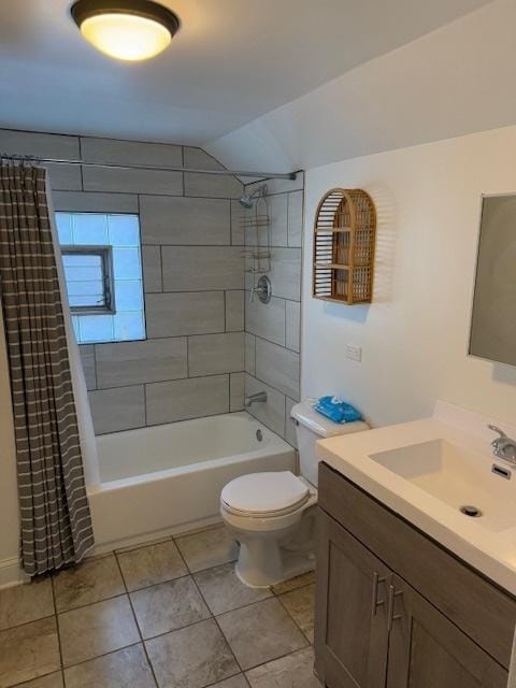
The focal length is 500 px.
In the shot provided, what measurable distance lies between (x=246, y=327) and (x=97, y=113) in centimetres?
169

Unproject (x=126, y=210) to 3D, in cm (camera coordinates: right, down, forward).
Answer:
(-84, -85, 316)

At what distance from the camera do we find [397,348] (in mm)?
2170

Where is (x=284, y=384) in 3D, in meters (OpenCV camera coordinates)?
(0.17, 0.25, 3.14)

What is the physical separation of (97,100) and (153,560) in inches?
90.1

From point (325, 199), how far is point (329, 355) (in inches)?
31.5

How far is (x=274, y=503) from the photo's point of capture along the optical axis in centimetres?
230

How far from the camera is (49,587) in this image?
2432 mm

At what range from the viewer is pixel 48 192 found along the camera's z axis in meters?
2.29

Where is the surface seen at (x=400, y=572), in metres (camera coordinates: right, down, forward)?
(0.40, 0.65, 1.41)

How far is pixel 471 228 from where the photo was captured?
178 centimetres

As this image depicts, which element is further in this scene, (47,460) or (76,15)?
(47,460)

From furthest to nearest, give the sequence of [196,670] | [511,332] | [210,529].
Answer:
[210,529], [196,670], [511,332]

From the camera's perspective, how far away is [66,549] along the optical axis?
252 centimetres

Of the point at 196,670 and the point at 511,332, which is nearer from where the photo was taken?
the point at 511,332

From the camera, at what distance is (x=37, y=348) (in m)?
2.29

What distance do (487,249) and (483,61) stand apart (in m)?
0.55

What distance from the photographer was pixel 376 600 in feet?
4.93

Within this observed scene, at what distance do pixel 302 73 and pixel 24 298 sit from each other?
1.51m

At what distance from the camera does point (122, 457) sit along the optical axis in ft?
11.0

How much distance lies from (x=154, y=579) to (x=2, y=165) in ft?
6.80

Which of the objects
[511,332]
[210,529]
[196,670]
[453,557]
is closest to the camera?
[453,557]

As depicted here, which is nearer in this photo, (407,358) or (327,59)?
(327,59)
